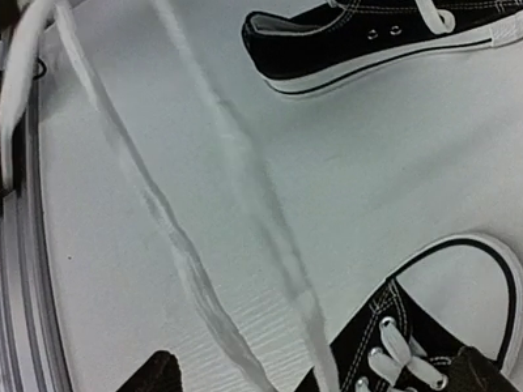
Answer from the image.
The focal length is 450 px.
To grab the long white cloth shoelace at 236,150, do I steer left or right? Answer in JSON.
=> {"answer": "left"}
Looking down the gripper's axis, how far ahead of the tips is the long white cloth shoelace at 236,150 (metres)? Answer in JSON.
=> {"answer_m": 0.240}
